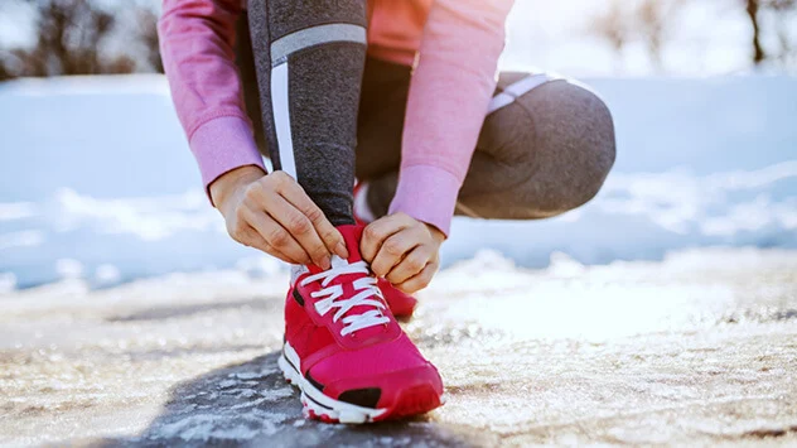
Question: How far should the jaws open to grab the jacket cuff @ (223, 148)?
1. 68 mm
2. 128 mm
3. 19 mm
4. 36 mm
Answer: 1

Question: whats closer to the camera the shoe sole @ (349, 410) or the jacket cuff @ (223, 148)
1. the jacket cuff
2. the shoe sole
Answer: 2

